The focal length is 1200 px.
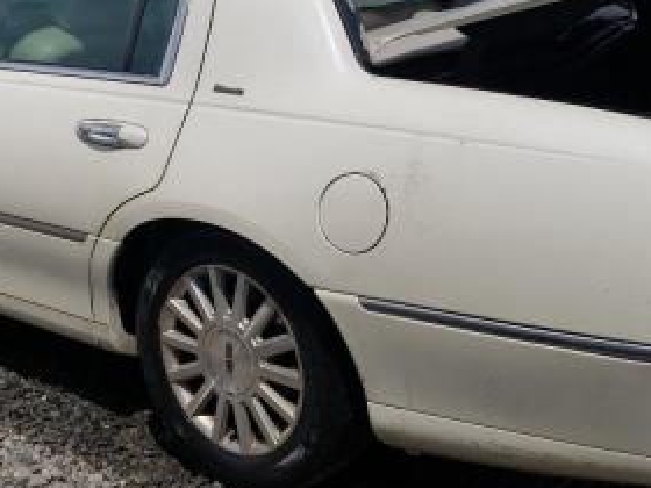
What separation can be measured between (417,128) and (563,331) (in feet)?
1.88

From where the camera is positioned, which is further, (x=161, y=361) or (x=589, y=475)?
(x=161, y=361)

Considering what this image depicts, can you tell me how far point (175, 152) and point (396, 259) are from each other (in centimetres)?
74

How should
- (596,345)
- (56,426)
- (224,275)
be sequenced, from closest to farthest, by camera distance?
1. (596,345)
2. (224,275)
3. (56,426)

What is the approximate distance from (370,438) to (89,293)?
956mm

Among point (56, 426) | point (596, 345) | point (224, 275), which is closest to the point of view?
point (596, 345)

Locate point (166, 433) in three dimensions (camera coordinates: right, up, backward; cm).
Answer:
(-48, -57, -364)

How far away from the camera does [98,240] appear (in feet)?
11.2

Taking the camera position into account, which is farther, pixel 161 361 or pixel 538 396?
pixel 161 361

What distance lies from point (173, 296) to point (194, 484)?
55 centimetres

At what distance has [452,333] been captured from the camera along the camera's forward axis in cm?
279

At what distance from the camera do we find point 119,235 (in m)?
3.36

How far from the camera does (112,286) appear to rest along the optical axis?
3.49 meters

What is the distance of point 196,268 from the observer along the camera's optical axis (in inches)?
128

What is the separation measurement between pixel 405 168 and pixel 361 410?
2.30 ft

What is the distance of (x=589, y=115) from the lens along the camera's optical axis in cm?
270

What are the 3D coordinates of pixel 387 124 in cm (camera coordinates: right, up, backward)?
(15, 28, -285)

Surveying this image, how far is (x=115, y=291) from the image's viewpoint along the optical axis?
3507 millimetres

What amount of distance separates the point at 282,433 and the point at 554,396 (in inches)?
31.8

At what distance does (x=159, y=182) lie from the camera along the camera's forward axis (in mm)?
3218

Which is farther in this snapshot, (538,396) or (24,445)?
(24,445)

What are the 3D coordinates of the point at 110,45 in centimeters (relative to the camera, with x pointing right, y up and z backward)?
(-63, 58, -350)

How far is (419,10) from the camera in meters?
3.84
